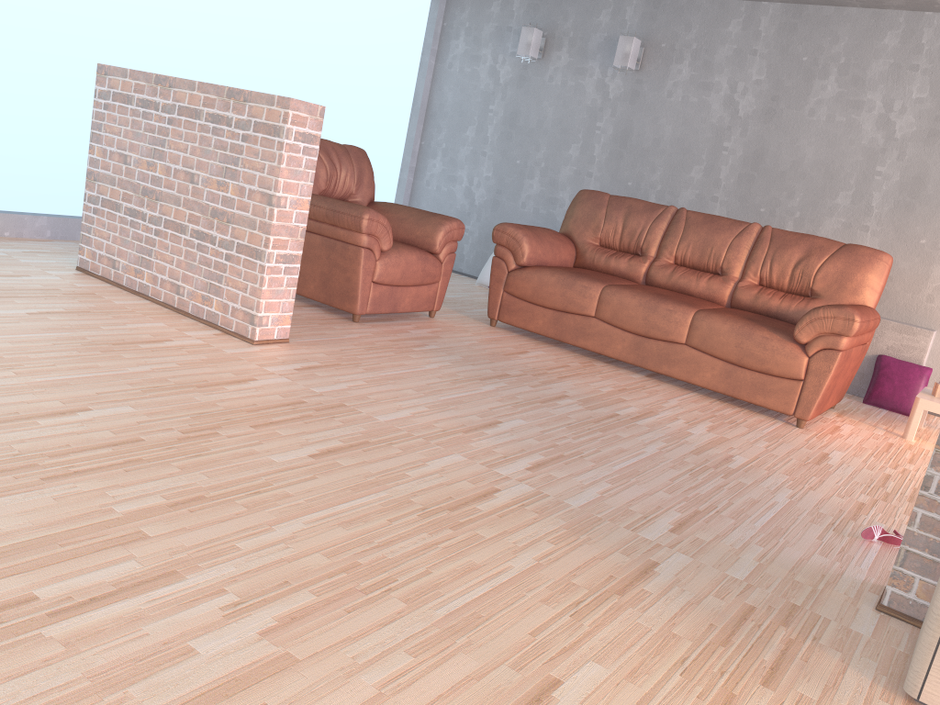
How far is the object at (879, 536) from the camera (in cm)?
272.5
